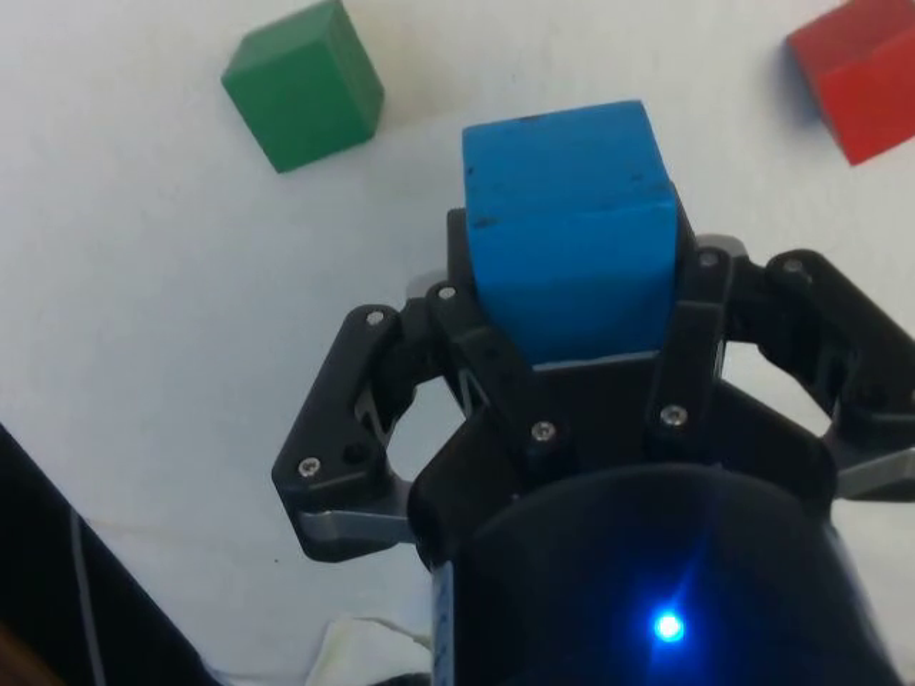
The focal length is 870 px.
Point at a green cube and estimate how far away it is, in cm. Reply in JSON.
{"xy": [302, 86], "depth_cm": 37.1}
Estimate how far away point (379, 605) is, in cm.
72.4
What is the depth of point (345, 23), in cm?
39.2
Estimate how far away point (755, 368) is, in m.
0.534
